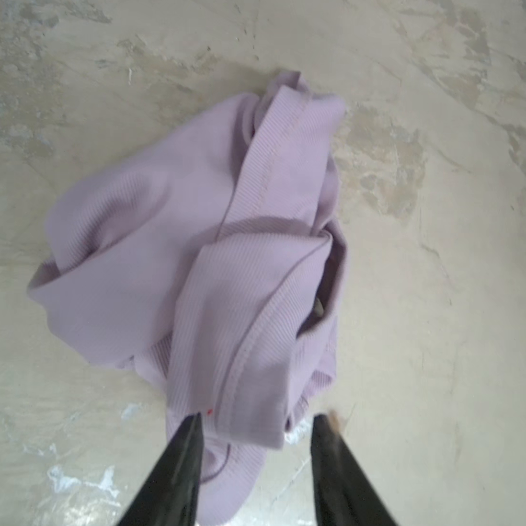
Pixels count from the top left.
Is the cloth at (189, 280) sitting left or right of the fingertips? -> Left.
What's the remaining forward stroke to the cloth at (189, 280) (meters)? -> Around 0.067 m.
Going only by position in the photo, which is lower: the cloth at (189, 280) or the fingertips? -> The fingertips.
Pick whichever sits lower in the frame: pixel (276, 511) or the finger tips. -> Pixel (276, 511).
